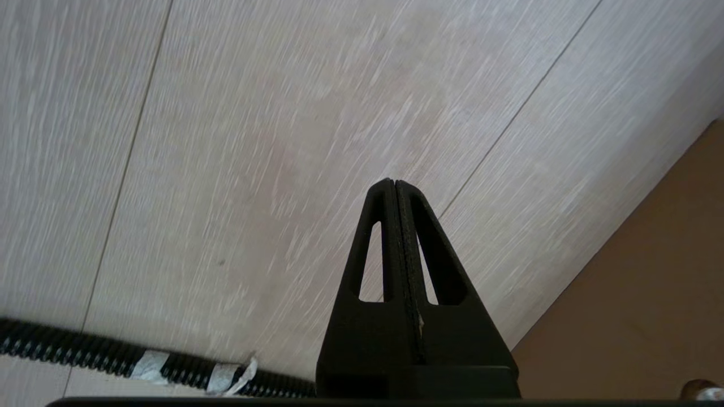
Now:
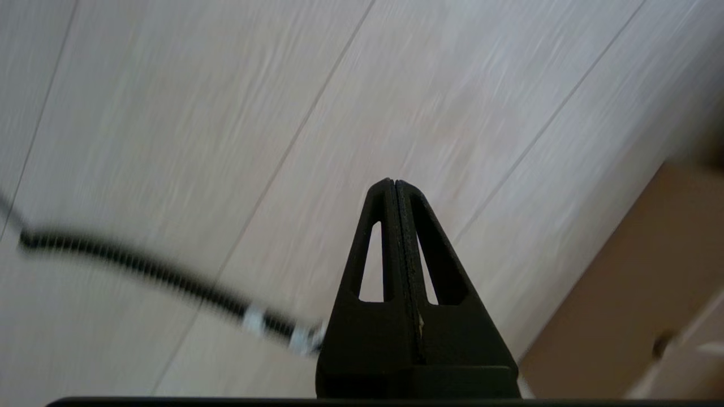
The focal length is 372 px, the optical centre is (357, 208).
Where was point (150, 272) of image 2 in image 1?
out of view
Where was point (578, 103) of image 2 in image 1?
[601, 33]
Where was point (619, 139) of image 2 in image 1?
[655, 87]
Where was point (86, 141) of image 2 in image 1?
out of view
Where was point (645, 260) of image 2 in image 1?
[681, 260]
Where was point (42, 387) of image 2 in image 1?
out of view
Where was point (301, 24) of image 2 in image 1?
out of view
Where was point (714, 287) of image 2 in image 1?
out of view
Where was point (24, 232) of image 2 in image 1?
out of view
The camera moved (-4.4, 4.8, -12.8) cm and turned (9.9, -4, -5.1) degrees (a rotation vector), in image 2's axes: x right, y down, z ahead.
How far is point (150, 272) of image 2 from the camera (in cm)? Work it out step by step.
Match in image 1: out of view, so can't triangulate
Depth ≈ 38.7 cm
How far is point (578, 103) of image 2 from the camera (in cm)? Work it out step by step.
Match in image 1: (601, 33)
Lens distortion: small
Without the rotation = (601, 33) rotated by (-9.9, 4, 5.1) degrees = (636, 122)
Shift in x = 636 − 578 = 58 px
Pixels from centre = 636 − 357 = 279 px
Depth = (focal length × move right − pixels from centre × move ahead) / shift = (372 × (-4.4) − 279 × (-12.8)) / 58 = (-1636.8 − (-3571.2)) / 58 = 1934.4 / 58 = 33.4 cm
